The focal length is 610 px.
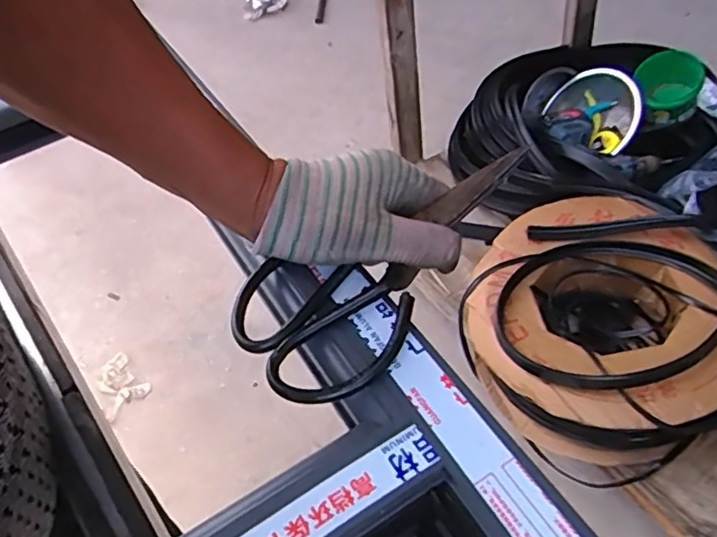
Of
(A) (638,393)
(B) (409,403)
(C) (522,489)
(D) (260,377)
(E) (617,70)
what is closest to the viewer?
(C) (522,489)

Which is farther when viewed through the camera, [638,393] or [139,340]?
[139,340]

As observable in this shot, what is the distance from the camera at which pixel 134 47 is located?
32.9 centimetres

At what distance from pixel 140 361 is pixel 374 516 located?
1222 millimetres

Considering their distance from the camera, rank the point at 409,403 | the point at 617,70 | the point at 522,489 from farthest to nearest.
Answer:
the point at 617,70
the point at 409,403
the point at 522,489

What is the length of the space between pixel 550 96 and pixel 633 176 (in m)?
0.307

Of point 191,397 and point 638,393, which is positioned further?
point 191,397

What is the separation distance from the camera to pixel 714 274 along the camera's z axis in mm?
919

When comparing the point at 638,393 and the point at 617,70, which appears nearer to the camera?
the point at 638,393

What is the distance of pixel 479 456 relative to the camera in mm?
305

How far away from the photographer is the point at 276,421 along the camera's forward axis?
1315 mm

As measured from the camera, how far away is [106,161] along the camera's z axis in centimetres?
182.5

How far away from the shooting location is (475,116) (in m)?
1.265

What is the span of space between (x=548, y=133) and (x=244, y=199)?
1031mm

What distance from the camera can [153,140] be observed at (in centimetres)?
34.1

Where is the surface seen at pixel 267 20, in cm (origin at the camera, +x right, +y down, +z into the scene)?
(-33.7, -92.3, 224.8)

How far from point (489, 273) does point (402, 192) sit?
2.373ft

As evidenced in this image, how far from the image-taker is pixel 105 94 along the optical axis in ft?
1.063

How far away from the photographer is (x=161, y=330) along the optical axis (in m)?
1.462

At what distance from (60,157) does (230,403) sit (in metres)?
1.038

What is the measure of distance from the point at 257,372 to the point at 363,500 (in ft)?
3.573

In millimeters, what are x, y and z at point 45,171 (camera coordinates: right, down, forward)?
(-956, -295, 1847)

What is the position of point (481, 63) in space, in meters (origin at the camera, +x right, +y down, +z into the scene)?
(0.391, -0.651, 1.919)
